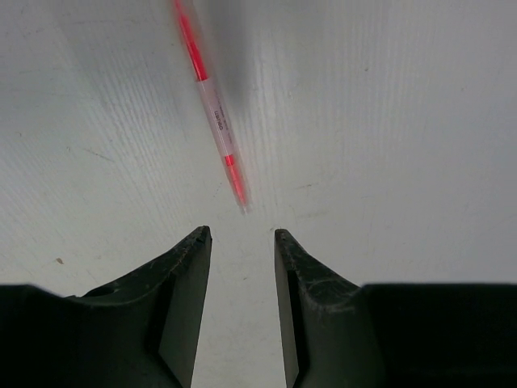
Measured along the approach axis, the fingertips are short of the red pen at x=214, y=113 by 6.9 cm.
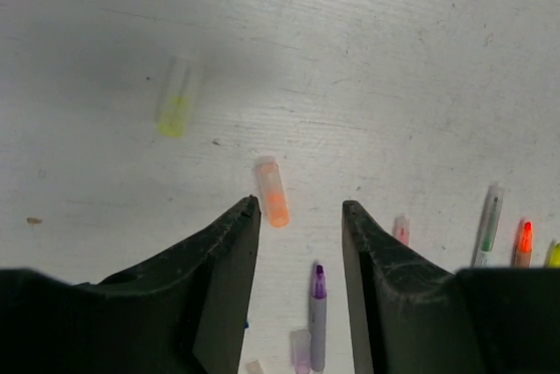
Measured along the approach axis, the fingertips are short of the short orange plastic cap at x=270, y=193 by 5.1 cm.
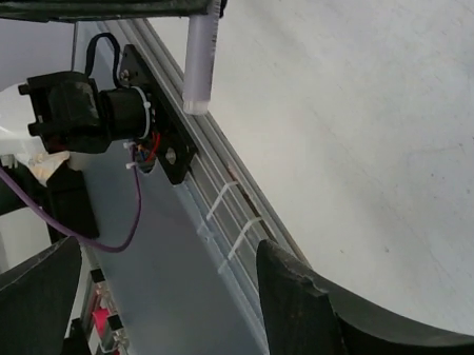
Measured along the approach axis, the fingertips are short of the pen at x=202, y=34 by 6.1 cm.
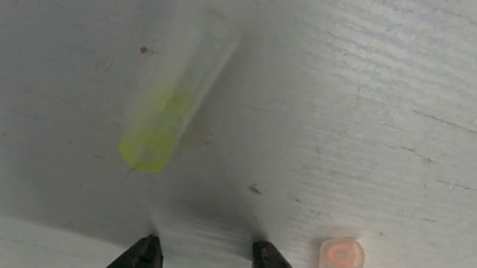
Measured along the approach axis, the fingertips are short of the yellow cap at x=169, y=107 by 1.0 cm.
